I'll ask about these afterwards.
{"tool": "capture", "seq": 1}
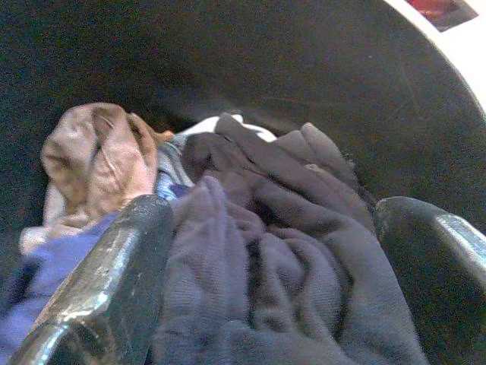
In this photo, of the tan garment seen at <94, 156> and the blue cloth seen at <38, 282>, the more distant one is the tan garment.
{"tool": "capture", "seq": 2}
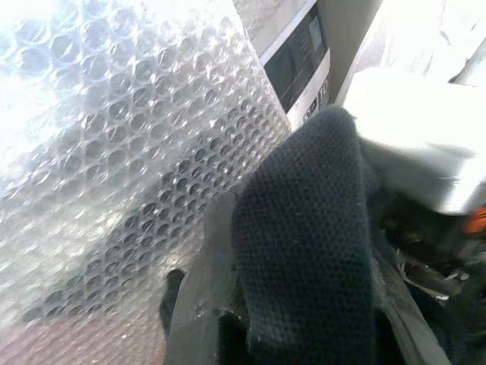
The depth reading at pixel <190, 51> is 12 centimetres.
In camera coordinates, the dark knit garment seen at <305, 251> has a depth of 6 centimetres.
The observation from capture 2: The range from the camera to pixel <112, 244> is 14 centimetres.
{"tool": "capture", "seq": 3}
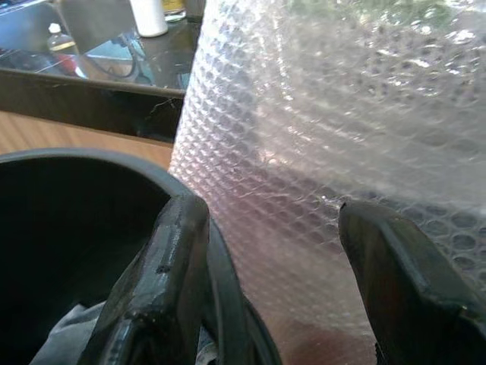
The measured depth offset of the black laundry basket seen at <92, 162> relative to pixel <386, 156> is 6 centimetres.
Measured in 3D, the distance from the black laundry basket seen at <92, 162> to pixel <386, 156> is 15 centimetres.
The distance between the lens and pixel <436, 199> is 12 centimetres.
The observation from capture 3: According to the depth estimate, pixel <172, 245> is 7 centimetres from the camera.
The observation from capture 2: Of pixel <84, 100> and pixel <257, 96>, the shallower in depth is pixel <84, 100>.
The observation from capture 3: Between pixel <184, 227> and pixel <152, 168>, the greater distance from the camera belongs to pixel <152, 168>.
